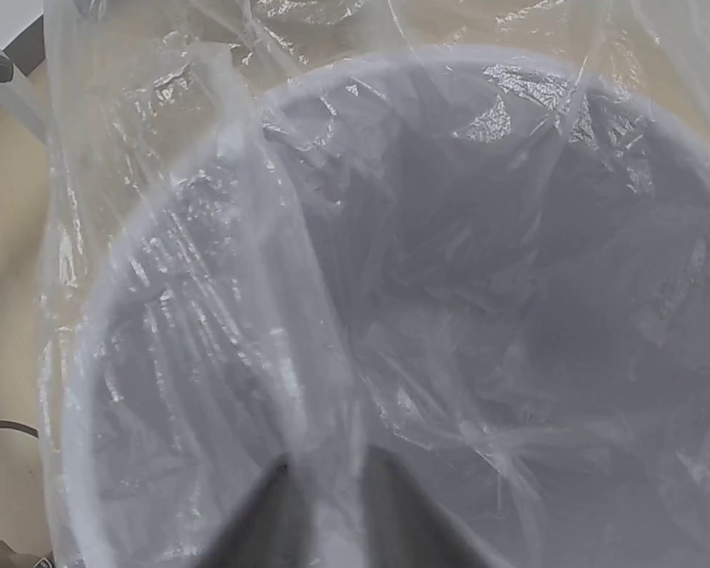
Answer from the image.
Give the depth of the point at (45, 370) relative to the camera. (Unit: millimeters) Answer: 354 mm or so.
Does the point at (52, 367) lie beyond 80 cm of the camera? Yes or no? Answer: No
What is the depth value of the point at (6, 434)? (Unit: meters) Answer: The camera is 0.339 m from the point at (6, 434).
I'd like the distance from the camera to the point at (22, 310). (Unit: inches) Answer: Maybe 15.6 in.
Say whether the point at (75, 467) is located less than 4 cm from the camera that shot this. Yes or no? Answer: No
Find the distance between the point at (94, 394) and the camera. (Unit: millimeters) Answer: The depth is 95 mm.
